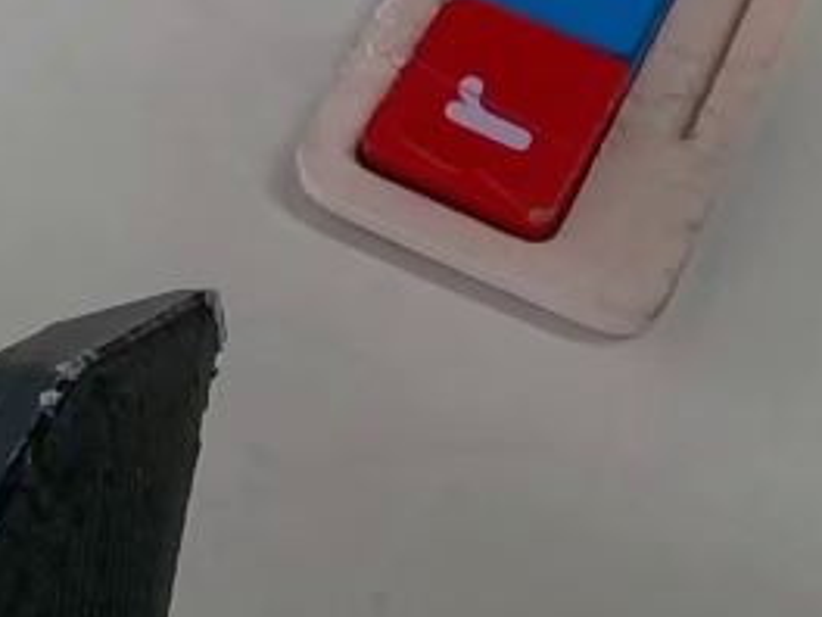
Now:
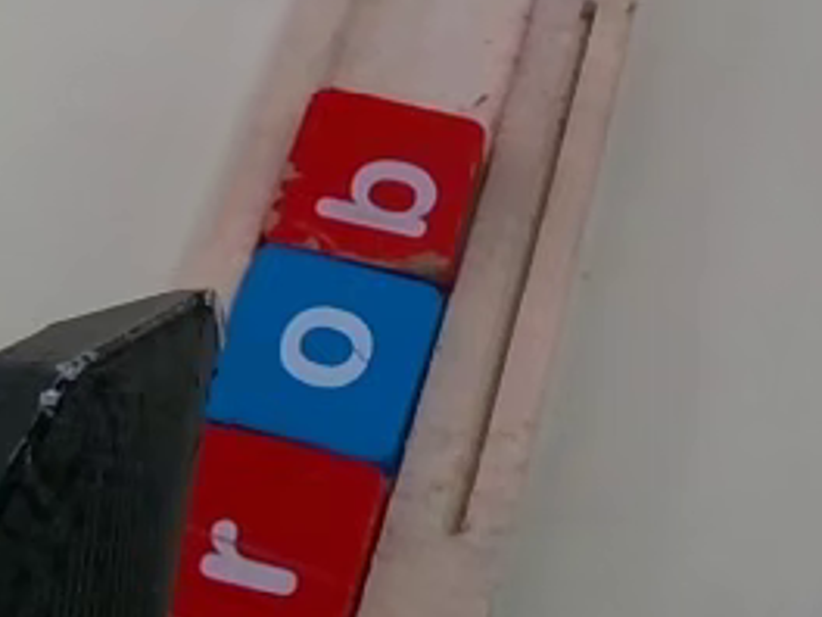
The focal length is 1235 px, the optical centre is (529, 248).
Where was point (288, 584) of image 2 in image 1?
[522, 141]
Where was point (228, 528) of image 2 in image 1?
[475, 83]
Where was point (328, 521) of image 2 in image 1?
[567, 97]
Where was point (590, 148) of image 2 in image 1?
out of view
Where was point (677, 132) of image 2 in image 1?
out of view
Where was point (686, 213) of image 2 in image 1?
out of view
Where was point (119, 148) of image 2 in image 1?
out of view
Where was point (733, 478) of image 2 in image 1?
out of view
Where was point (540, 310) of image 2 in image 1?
out of view
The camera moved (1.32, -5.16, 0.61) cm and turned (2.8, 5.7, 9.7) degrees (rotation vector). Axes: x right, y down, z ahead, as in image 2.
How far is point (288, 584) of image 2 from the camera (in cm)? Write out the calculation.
In image 1: (522, 141)
Lens distortion: small
Corrected for the turn = (522, 141) rotated by (-2.8, -5.7, -9.7) degrees = (386, 214)
Shift in y = 214 - 584 = -370 px
Pixels from centre = 214 - 248 = -34 px
Depth = (focal length * move down - pixels from centre * move ahead) / shift = (1235 * (-5.16) - (-34) * 0.61) / (-370) = (-6372.6 - (-20.74)) / (-370) = -6351.86 / (-370) = 17.2 cm
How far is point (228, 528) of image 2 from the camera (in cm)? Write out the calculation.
In image 1: (475, 83)
Lens distortion: small
Corrected for the turn = (475, 83) rotated by (-2.8, -5.7, -9.7) degrees = (330, 164)
Shift in y = 164 - 528 = -364 px
Pixels from centre = 164 - 248 = -84 px
Depth = (focal length * move down - pixels from centre * move ahead) / shift = (1235 * (-5.16) - (-84) * 0.61) / (-364) = (-6372.6 - (-51.24)) / (-364) = -6321.36 / (-364) = 17.4 cm
